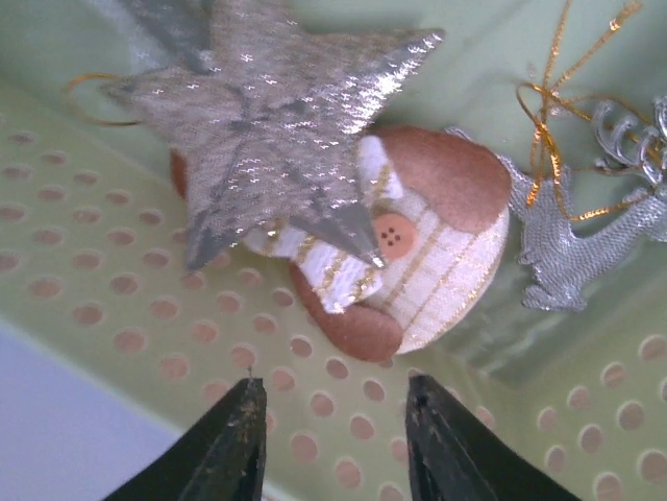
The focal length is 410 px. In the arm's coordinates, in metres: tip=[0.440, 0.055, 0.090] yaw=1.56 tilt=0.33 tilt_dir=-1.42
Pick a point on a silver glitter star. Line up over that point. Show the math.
Silver glitter star: pixel (265, 127)
Where the gripper would land: (380, 292)
Offset right in the image ≈ -0.034 m
Offset up in the image ≈ 0.053 m
Image right, in the arm's axes = (cos(yaw), sin(yaw)) = (cos(1.56), sin(1.56)) = (0.011, 1.000)
Image up, in the arm's axes = (-sin(yaw), cos(yaw)) = (-1.000, 0.011)
Move = offset right × image right + offset up × image up = -0.034 × (0.011, 1.000) + 0.053 × (-1.000, 0.011) = (-0.053, -0.033) m
Goal = tip + move = (0.440, 0.055) + (-0.053, -0.033) = (0.387, 0.022) m
Length of the move = √((-0.053)² + (-0.033)²) = 0.062 m
Already lined up (within 0.02 m)? 0.062 ≥ 0.02, so no
